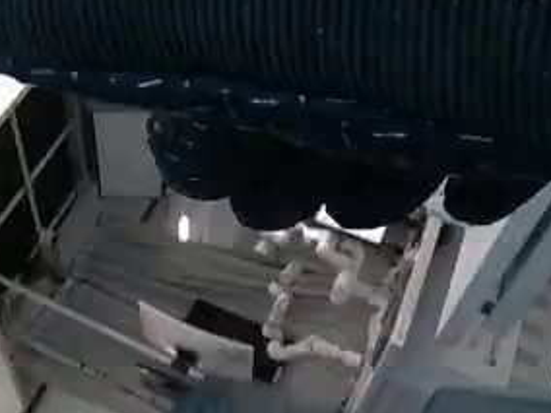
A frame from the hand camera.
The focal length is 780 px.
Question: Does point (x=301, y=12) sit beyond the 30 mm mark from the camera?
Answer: Yep.

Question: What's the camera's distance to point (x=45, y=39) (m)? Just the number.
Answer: 0.084

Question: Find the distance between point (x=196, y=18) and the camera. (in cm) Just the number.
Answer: 7.9

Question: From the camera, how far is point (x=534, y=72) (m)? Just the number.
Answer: 0.072

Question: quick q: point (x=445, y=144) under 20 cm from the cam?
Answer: Yep.

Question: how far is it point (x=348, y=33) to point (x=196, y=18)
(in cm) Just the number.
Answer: 1.5

